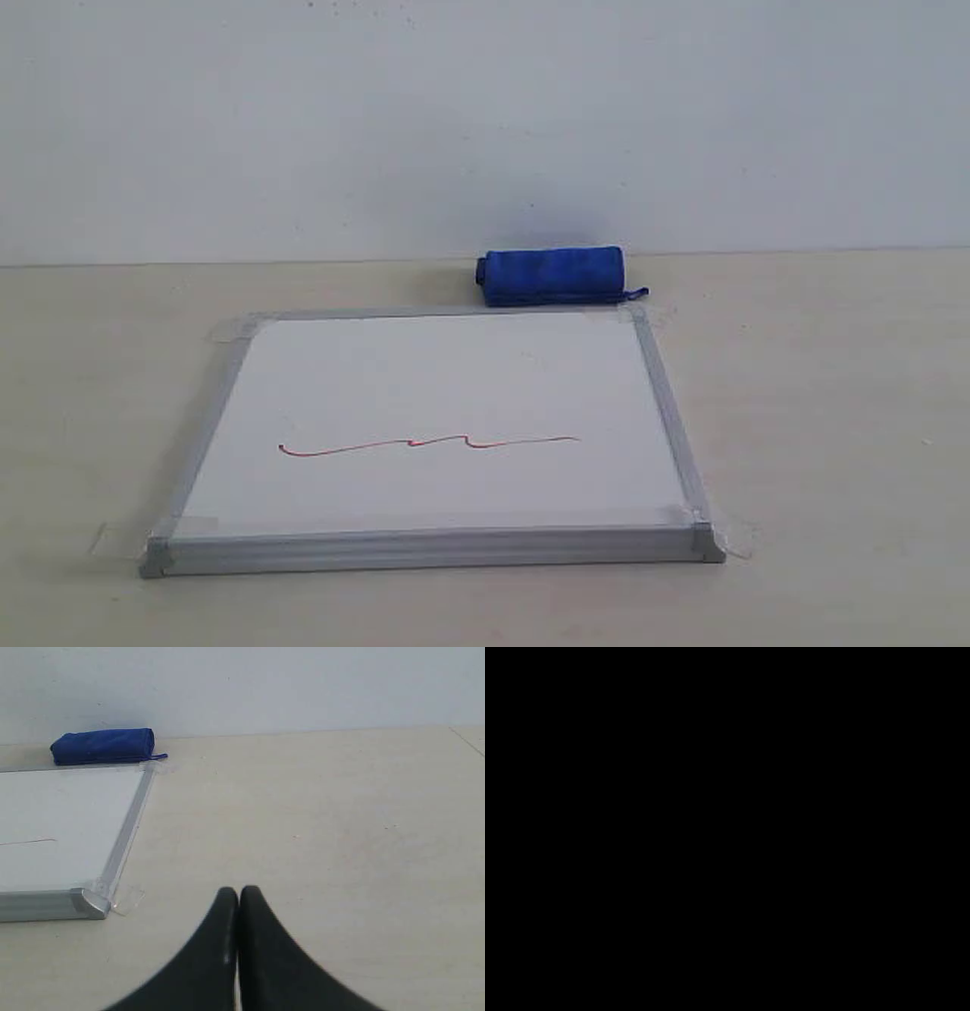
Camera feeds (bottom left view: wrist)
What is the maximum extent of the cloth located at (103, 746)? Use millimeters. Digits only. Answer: 155
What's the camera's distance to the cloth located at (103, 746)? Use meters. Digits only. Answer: 0.574
